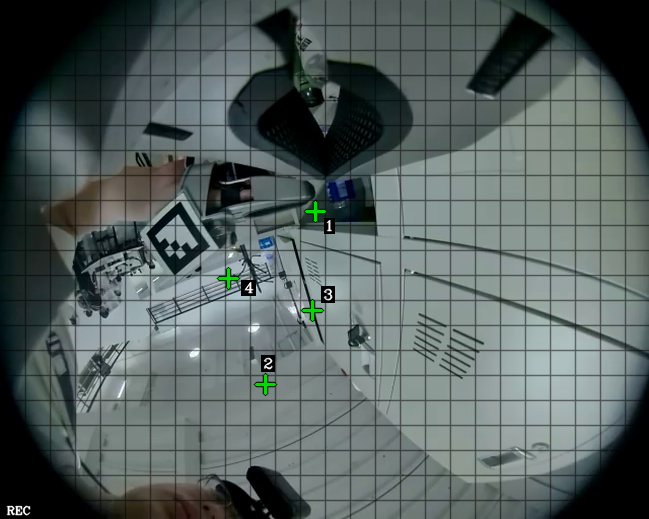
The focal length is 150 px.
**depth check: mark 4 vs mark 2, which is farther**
mark 4

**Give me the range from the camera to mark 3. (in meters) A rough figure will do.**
0.49 m

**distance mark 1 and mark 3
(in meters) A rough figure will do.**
0.31 m

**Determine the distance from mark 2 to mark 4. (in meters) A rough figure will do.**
4.90 m

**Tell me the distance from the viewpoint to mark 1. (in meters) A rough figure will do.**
0.39 m

